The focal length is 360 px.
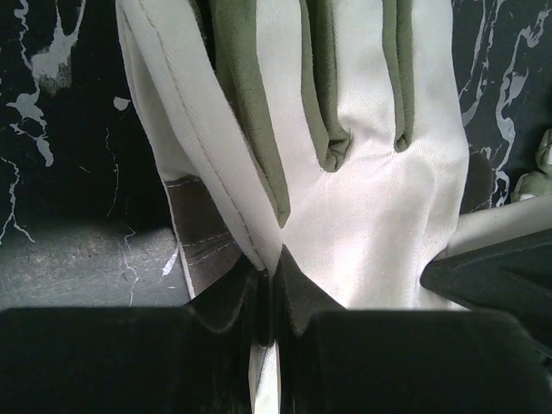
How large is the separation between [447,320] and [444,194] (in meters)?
0.147

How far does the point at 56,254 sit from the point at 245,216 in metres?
0.089

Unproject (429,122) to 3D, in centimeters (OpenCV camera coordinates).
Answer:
(6.7, -3.7, 15.5)

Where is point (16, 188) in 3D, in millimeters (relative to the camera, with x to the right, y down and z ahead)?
(-97, -7, 130)

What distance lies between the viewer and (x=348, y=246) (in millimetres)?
167

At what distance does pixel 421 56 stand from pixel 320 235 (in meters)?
0.086

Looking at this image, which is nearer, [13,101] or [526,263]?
[13,101]

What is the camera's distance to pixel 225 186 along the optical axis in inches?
4.18

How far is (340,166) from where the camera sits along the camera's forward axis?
148 mm

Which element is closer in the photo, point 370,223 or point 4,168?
point 4,168

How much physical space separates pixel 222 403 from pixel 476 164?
205 millimetres

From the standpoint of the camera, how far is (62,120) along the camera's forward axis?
129mm

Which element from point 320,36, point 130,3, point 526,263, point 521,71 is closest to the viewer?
point 130,3

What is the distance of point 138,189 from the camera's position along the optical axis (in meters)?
0.149

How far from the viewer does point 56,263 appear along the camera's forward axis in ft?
0.476

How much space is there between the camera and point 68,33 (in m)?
0.121

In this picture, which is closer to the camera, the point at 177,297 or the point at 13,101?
the point at 13,101

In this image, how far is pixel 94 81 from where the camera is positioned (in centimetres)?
12.9

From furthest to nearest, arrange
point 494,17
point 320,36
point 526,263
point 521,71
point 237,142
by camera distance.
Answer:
point 521,71 → point 494,17 → point 526,263 → point 320,36 → point 237,142

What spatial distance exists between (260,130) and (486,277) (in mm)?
124

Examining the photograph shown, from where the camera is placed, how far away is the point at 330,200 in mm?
155

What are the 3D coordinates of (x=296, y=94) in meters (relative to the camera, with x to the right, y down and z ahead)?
(0.008, -0.042, 0.132)

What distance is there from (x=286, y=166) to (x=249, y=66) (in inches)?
1.57
